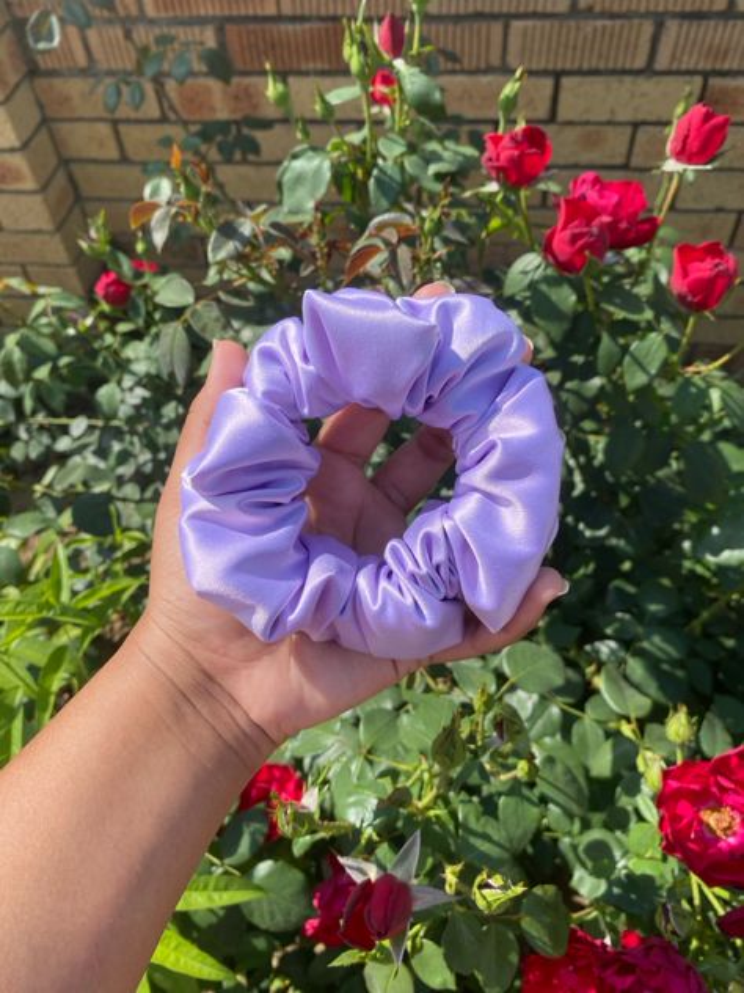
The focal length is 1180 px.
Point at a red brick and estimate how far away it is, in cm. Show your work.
Pixel: (579, 44)
Opposite edges: (507, 44), (650, 43)
Size in pixels = √((650 - 507)² + (44 - 43)²) = 143 px
Real size ≈ 21.0 cm
Distance from the camera = focal length · real size / size in pixels = 1180 · 21.0 / 143 = 173.3 cm
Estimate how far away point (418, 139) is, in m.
1.425
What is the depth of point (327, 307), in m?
1.085
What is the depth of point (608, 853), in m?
1.234
